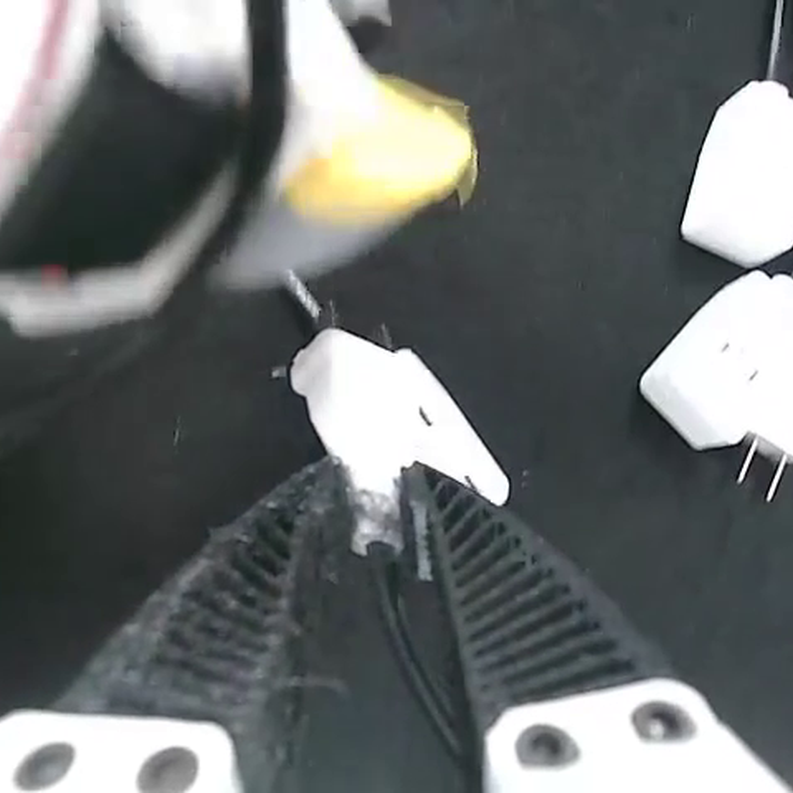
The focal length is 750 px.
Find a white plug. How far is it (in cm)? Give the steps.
Position in the image: (744, 213)
Edges: (732, 262), (776, 84)
Size in pixels = √((776 - 732)² + (262 - 84)²) = 183 px
True size ≈ 5.8 cm
Depth = focal length × true size / size in pixels = 750 × 5.8 / 183 = 23.8 cm
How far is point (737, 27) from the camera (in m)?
0.257
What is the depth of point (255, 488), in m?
0.207
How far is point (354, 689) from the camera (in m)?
0.207
